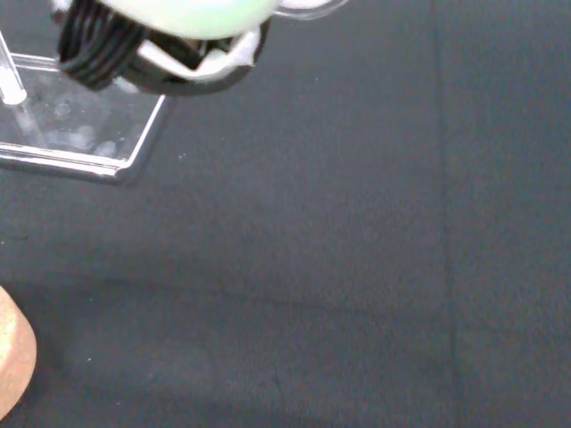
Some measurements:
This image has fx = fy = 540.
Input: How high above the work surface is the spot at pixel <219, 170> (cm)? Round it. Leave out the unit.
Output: 0
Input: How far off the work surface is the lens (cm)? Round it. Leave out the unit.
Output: 27
